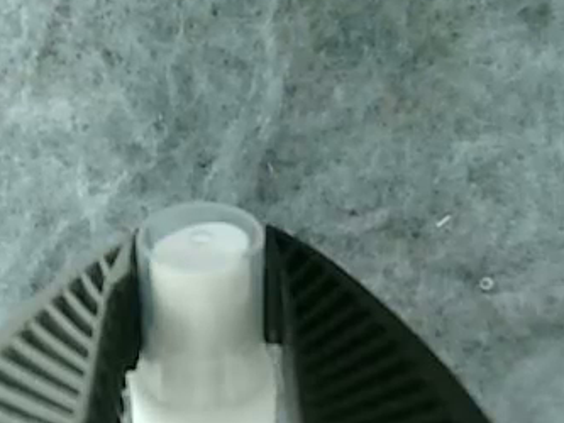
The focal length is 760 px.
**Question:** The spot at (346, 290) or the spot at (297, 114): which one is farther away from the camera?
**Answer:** The spot at (297, 114)

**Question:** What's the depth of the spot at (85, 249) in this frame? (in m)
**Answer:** ~0.147m

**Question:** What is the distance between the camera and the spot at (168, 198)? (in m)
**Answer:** ~0.147m

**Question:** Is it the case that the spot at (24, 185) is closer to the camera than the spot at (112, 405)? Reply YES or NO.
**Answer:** NO

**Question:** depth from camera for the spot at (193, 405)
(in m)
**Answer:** ~0.124m

